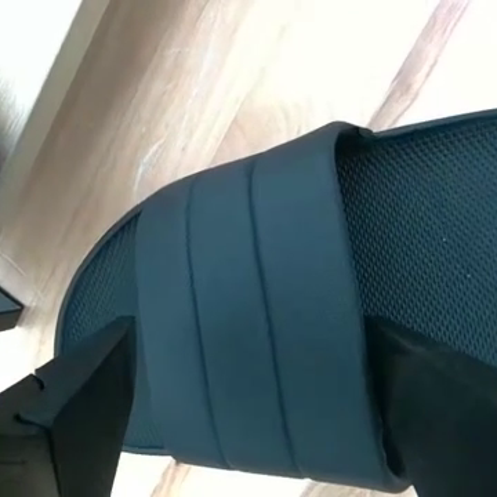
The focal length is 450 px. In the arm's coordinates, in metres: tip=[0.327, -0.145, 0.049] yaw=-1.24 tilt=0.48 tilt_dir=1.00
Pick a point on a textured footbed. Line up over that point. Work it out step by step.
Textured footbed: at (494, 198)
Going straight down, the gripper lands at: (249, 330)
Error right in the image ≈ 0.061 m
Error up in the image ≈ 0.034 m
Image right, in the arm's axes = (cos(yaw), sin(yaw)) = (cos(-1.24), sin(-1.24)) = (0.325, -0.946)
Image up, in the arm's axes = (-sin(yaw), cos(yaw)) = (0.946, 0.325)
Move = error right × image right + error up × image up = 0.061 × (0.325, -0.946) + 0.034 × (0.946, 0.325) = (0.052, -0.047) m
New position = tip + move = (0.327, -0.145) + (0.052, -0.047) = (0.379, -0.192) m
Distance to move = √(0.052² + (-0.047)²) = 0.070 m
Lined up before moving (within 0.02 m)? 0.070 ≥ 0.02, so no
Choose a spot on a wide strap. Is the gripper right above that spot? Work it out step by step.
Wide strap: at (251, 319)
Going straight down, the gripper lands at: (249, 330)
Error right in the image ≈ 0.001 m
Error up in the image ≈ 0.003 m
Image right, in the arm's axes = (cos(yaw), sin(yaw)) = (cos(-1.24), sin(-1.24)) = (0.325, -0.946)
Image up, in the arm's axes = (-sin(yaw), cos(yaw)) = (0.946, 0.325)
Move = error right × image right + error up × image up = 0.001 × (0.325, -0.946) + 0.003 × (0.946, 0.325) = (0.003, 0.000) m
New position = tip + move = (0.327, -0.145) + (0.003, 0.000) = (0.330, -0.145) m
Distance to move = √(0.003² + 0.000²) = 0.003 m
Lined up (within 0.02 m)? 0.003 < 0.02, so yes
